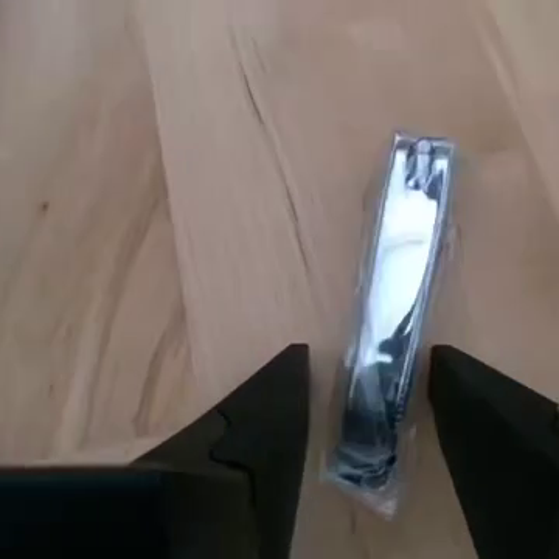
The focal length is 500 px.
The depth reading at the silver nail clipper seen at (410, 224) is 3.9 in.
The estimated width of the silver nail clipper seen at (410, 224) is 0.5 in.
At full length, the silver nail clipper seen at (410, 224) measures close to 2.8 in.
